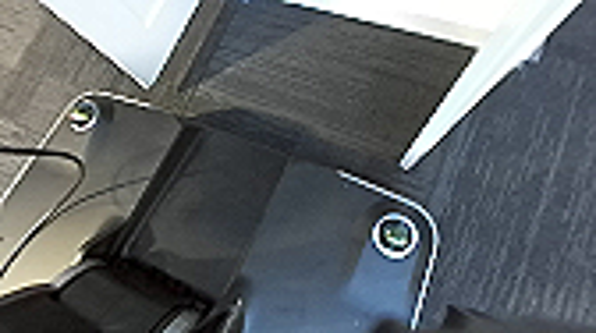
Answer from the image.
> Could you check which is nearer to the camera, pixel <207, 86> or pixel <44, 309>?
Pixel <44, 309>.
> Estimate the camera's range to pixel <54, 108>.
88.1 cm.
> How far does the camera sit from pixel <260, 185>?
50.7 cm.
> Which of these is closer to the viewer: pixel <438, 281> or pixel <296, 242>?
Pixel <296, 242>.
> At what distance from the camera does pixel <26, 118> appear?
89.5 cm.
